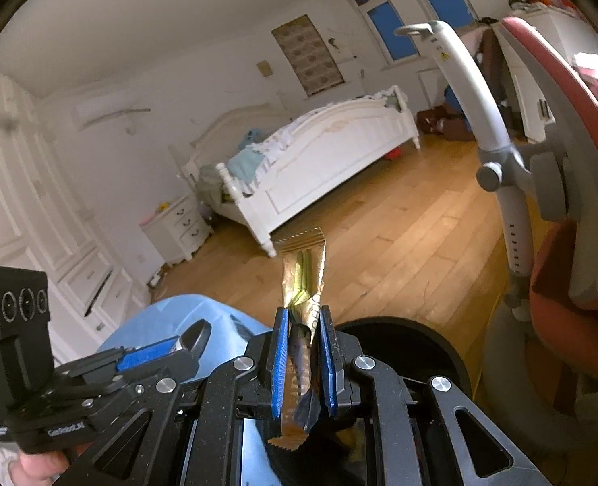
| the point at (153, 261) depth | 2516 millimetres |
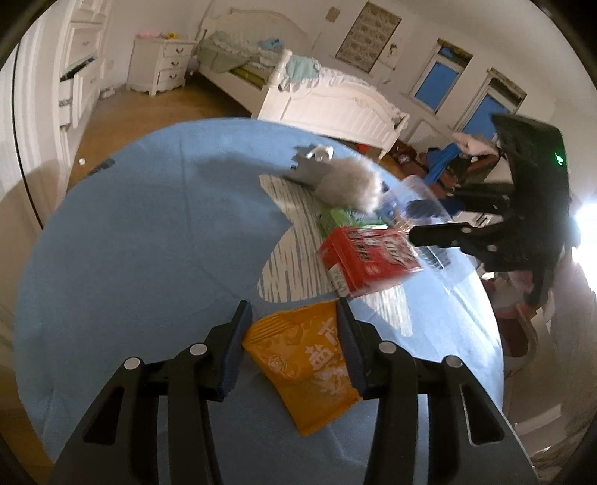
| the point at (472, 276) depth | 303 millimetres |
